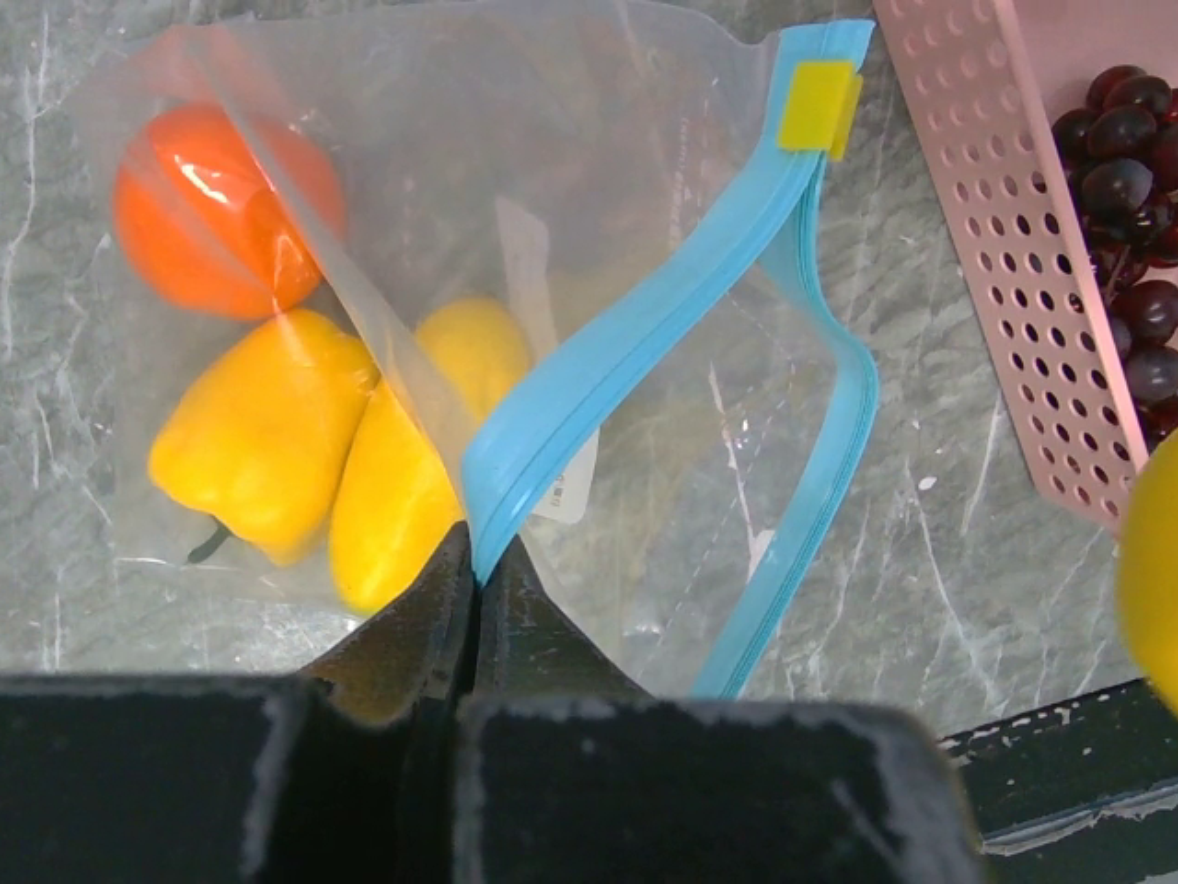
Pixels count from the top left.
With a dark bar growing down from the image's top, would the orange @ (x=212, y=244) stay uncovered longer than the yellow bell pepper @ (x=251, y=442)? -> No
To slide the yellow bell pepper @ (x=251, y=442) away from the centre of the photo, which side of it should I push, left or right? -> Right
